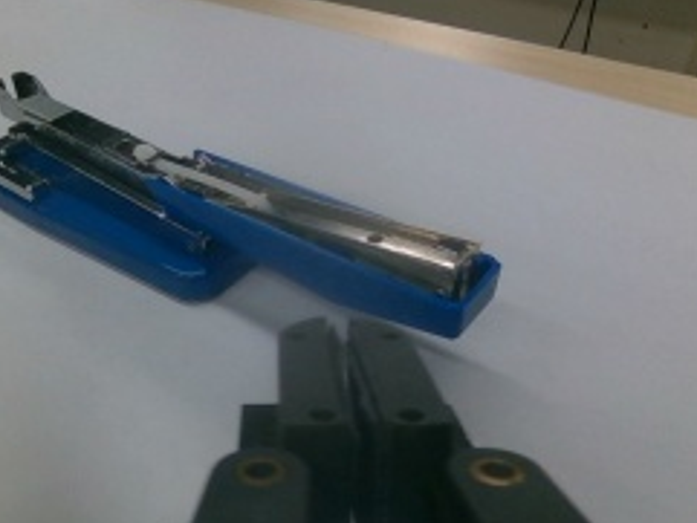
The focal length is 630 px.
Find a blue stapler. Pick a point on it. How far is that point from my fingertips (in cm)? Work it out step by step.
Where the fingertips would meet: at (332, 367), depth ~ 11.2 cm
Blue stapler: at (183, 218), depth ~ 20.4 cm
Ahead = object depth - fingertip depth = 20.4 - 11.2 = 9.2 cm
Right of the fingertips ~ -4.1 cm
Down from the fingertips ~ -4.3 cm
Straight-line distance = sqrt(ahead**2 + right**2 + down**2) = sqrt(9.2**2 + (-4.1)**2 + (-4.3)**2) = 11.0 cm
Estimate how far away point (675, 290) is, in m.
0.20
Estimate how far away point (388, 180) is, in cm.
25.7
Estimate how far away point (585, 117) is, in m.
0.29
